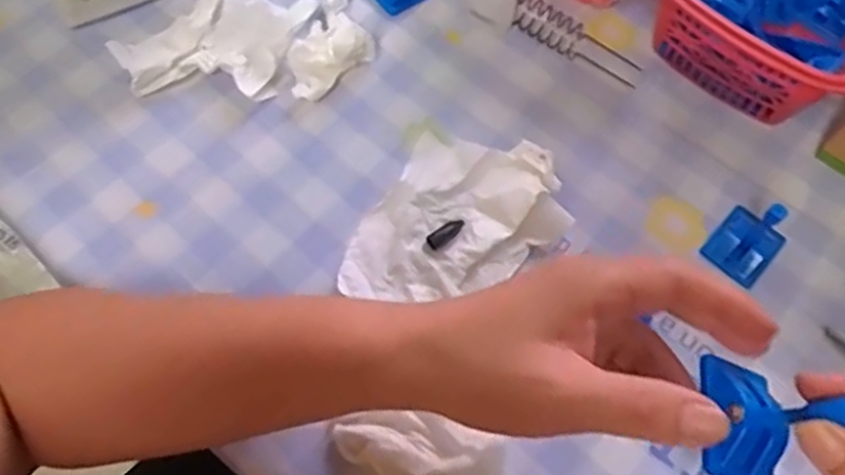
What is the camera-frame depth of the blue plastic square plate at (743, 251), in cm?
41.8
